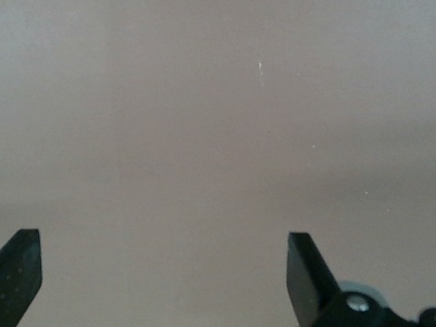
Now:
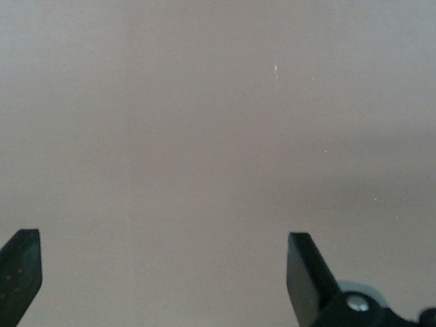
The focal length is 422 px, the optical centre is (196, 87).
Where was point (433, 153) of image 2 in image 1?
[421, 144]
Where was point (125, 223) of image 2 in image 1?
[116, 225]
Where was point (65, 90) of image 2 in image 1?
[51, 96]
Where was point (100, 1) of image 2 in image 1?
[82, 5]
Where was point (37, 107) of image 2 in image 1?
[24, 113]
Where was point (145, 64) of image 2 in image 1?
[129, 66]
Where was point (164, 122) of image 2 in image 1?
[151, 123]
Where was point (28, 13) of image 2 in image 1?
[11, 20]
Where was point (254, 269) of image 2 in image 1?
[248, 267]
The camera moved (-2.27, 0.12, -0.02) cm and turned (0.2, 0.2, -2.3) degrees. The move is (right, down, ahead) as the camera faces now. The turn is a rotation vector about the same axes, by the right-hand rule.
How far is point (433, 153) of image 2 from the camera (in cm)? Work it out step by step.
In image 1: (421, 144)
Lens distortion: small
Corrected for the turn = (421, 144) rotated by (-0.2, -0.2, 2.3) degrees = (417, 154)
Disparity in x = 417 - 433 = -16 px
Pixels from centre = 417 - 196 = 221 px
Depth = (focal length * move right - pixels from centre * move ahead) / disparity = (422 * (-2.27) - 221 * (-0.02)) / (-16) = (-957.94 - (-4.42)) / (-16) = -953.52 / (-16) = 59.6 cm
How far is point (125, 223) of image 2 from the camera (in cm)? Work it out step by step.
In image 1: (116, 225)
Lens distortion: small
Corrected for the turn = (116, 225) rotated by (-0.2, -0.2, 2.3) degrees = (109, 223)
Disparity in x = 109 - 125 = -16 px
Pixels from centre = 109 - 196 = -87 px
Depth = (focal length * move right - pixels from centre * move ahead) / disparity = (422 * (-2.27) - (-87) * (-0.02)) / (-16) = (-957.94 - 1.74) / (-16) = -959.68 / (-16) = 60.0 cm
